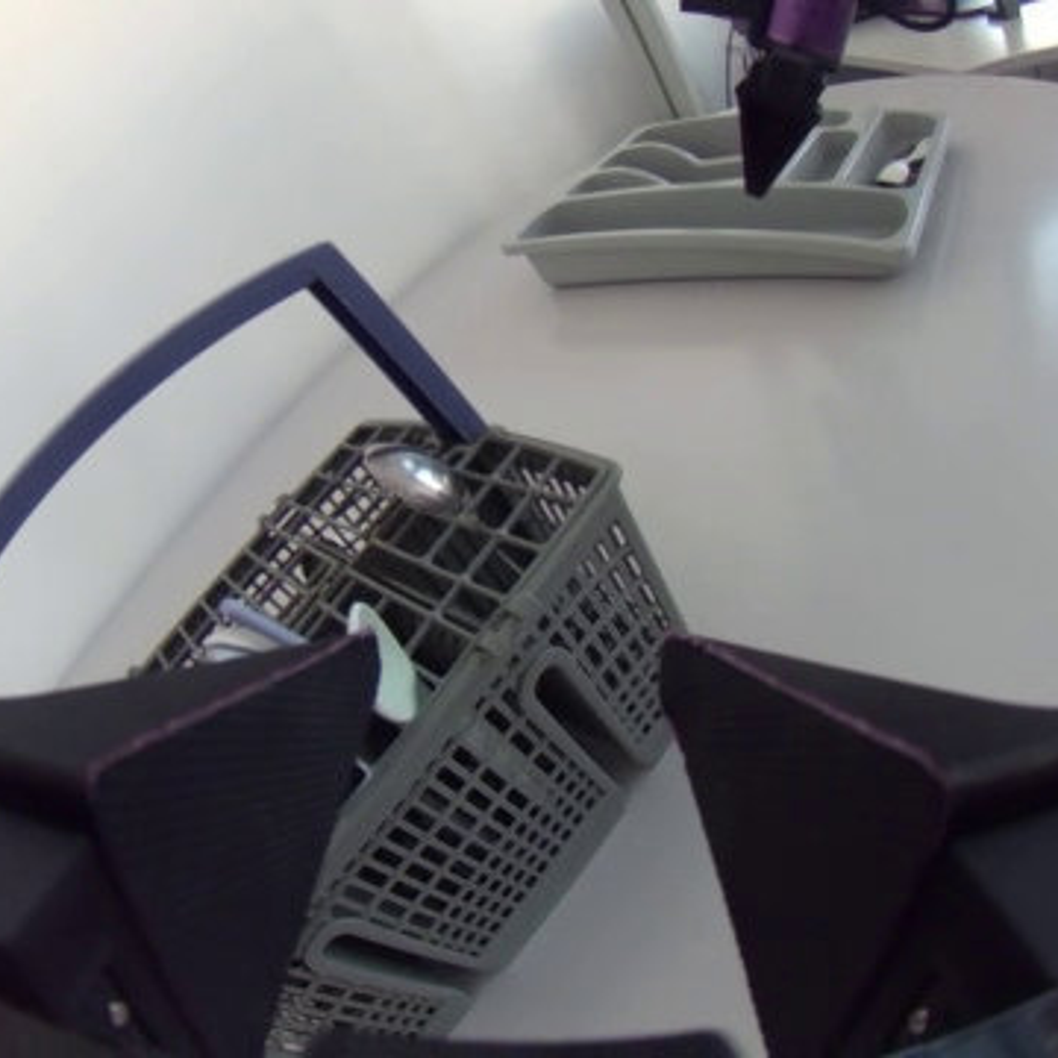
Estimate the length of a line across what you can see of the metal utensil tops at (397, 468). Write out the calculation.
True span ≈ 3.2 cm
Edges: (366, 452), (455, 497)
Span in pixels = √((455 - 366)² + (497 - 452)²) = 100 px
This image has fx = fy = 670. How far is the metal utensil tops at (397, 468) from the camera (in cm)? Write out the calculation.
Distance = focal length · true span / span in pixels = 670 · 3.2 / 100 = 21.4 cm
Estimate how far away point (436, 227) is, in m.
0.85
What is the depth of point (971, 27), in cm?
73.1
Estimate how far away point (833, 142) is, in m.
0.50
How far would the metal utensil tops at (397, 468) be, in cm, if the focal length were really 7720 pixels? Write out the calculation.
Distance = focal length · true span / span in pixels = 7720 · 3.2 / 100 = 247.0 cm
